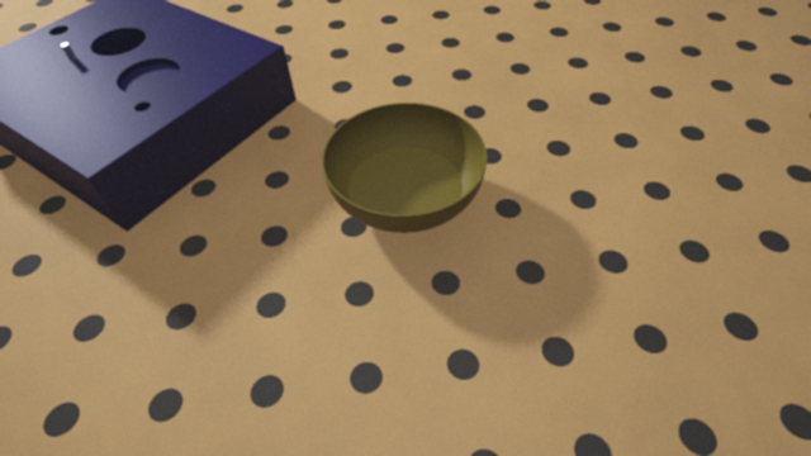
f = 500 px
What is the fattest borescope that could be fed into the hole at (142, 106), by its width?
0.9 cm
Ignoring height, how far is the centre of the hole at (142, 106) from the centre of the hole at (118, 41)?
7.9 cm
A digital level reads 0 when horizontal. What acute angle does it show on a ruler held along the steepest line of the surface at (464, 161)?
52 degrees
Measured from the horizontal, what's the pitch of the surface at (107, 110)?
0 degrees
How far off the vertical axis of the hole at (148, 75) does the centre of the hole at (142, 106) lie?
3.1 cm
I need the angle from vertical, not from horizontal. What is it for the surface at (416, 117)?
11 degrees
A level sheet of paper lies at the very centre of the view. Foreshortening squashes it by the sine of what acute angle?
51 degrees
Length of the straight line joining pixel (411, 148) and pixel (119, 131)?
15.8 cm
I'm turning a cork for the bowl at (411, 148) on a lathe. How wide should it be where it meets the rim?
8.4 cm
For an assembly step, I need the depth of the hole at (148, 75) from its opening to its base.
0.4 cm
